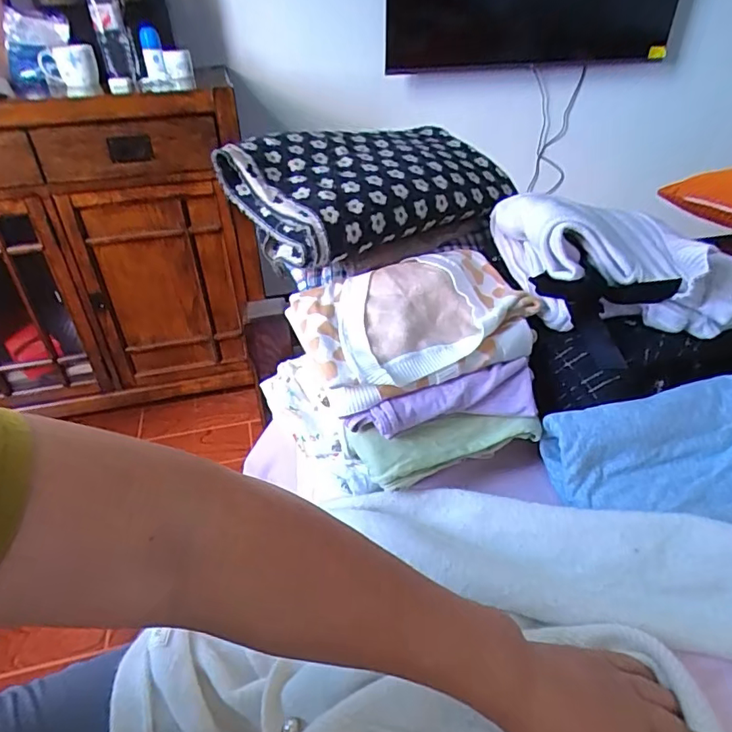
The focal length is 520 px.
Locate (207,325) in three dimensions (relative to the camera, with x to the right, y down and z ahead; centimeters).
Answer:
(-44.9, -11.4, 146.7)

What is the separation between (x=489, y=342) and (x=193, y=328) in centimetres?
111.4

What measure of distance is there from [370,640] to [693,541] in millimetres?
308

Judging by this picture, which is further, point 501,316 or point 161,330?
point 161,330

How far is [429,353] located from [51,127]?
109.5 cm

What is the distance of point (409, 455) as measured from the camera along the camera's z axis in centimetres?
49.4

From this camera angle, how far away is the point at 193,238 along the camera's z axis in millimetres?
1347

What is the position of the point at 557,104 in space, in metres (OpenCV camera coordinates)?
(0.594, -0.813, 1.613)

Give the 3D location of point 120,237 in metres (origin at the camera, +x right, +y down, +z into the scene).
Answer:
(-0.615, -0.320, 1.298)

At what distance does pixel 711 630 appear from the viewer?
414mm

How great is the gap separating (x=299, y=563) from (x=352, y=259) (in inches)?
14.20

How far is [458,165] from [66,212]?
1.009m

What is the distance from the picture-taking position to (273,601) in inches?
10.37

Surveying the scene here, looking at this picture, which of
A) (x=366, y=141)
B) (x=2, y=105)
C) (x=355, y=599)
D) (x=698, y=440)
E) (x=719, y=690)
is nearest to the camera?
(x=355, y=599)

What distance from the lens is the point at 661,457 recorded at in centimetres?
50.8

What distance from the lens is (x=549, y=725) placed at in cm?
28.8

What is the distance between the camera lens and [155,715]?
0.418m

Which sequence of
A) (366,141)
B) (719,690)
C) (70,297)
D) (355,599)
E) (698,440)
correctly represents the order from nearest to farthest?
1. (355,599)
2. (719,690)
3. (698,440)
4. (366,141)
5. (70,297)

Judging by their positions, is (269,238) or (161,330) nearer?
(269,238)

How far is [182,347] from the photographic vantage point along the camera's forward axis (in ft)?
4.880

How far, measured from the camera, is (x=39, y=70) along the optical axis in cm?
129.6

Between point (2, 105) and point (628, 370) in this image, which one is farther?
point (2, 105)

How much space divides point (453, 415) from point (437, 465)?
52 millimetres
